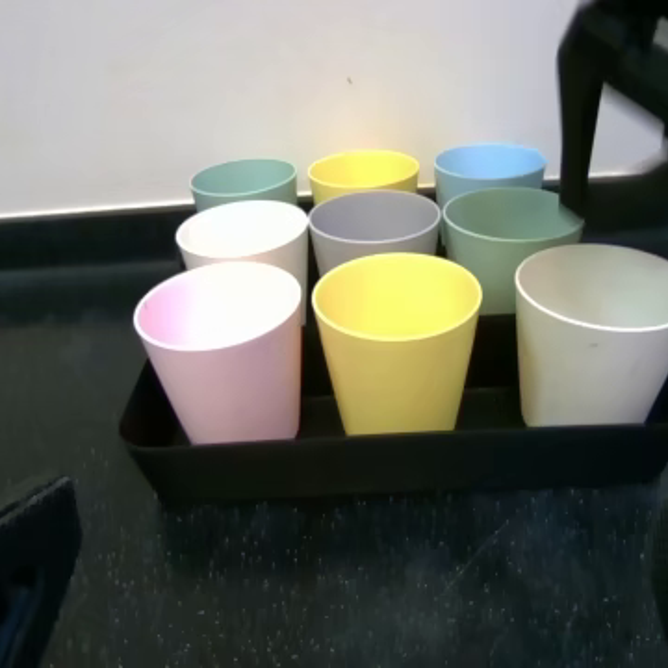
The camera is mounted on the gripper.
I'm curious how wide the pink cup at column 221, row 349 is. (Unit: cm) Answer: My estimate is 6.5 centimeters.
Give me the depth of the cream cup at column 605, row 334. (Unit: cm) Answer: I'd say 23.6 centimeters.
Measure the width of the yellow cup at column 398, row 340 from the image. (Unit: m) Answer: It's about 0.064 meters across.
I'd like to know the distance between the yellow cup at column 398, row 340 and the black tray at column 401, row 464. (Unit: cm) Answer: Around 6.7 centimeters.
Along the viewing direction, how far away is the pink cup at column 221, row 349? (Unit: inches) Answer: It's about 9.5 inches away.
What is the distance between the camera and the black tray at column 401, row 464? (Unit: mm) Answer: I'd estimate 271 millimeters.
